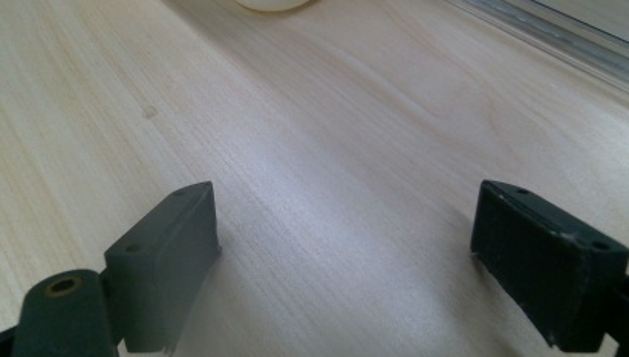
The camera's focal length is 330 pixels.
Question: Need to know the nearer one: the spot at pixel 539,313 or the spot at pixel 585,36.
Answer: spot at pixel 539,313

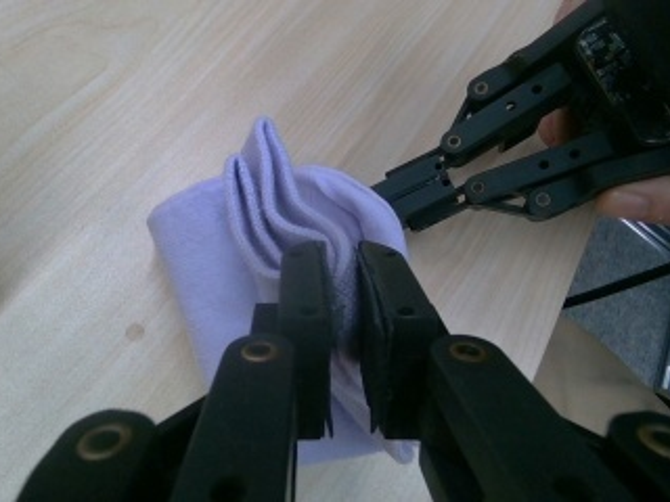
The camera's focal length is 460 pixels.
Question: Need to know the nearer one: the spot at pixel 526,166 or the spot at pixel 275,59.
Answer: spot at pixel 526,166

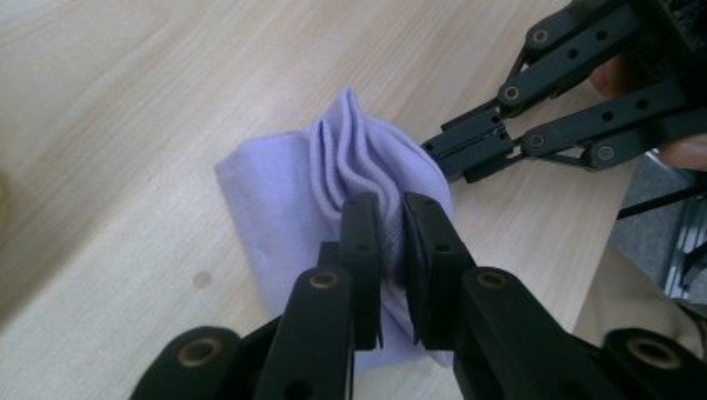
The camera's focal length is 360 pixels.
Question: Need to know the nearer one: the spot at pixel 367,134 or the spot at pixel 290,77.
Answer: spot at pixel 367,134

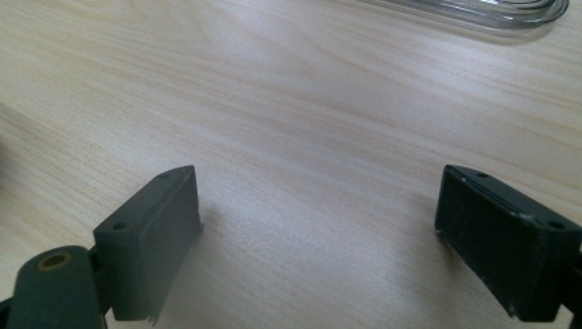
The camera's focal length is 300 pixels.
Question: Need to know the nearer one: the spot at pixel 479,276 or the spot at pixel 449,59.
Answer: spot at pixel 479,276

